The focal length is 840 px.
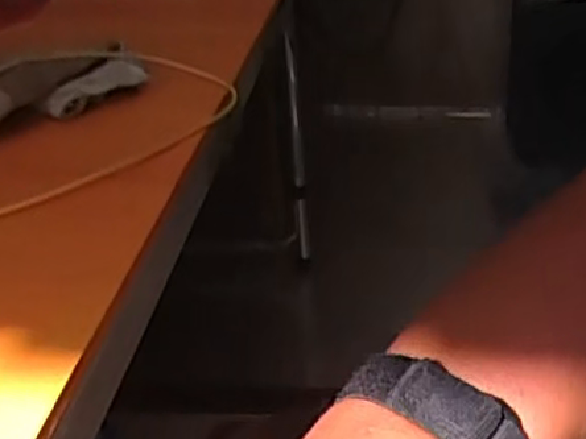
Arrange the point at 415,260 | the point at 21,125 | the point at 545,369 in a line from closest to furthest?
the point at 545,369 → the point at 21,125 → the point at 415,260

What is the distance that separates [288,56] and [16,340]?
3.865ft

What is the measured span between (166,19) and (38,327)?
501 mm

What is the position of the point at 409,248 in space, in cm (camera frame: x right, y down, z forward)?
(21.7, 5.4, 154.3)

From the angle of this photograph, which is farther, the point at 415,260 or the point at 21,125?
the point at 415,260

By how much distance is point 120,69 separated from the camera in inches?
26.19

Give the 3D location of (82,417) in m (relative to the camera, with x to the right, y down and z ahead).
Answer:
(-0.088, 0.084, 0.365)

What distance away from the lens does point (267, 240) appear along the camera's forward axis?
1.371 m

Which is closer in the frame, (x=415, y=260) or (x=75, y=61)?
(x=75, y=61)

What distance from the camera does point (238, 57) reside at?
2.810ft

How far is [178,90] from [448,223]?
0.980 m

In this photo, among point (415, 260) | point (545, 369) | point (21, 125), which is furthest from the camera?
point (415, 260)

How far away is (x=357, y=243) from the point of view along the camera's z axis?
1.480 meters

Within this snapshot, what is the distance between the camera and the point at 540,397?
0.878 feet

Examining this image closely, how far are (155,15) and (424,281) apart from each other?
89.0 cm

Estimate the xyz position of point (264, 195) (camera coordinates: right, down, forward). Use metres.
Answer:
(-0.041, -0.036, 1.321)

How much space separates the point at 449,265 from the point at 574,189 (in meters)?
1.288

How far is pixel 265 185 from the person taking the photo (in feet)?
4.352

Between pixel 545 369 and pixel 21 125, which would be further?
pixel 21 125

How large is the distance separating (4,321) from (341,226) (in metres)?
1.061

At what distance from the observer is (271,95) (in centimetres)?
150.4

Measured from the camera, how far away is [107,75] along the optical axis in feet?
2.151

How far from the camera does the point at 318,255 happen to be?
56.08 inches
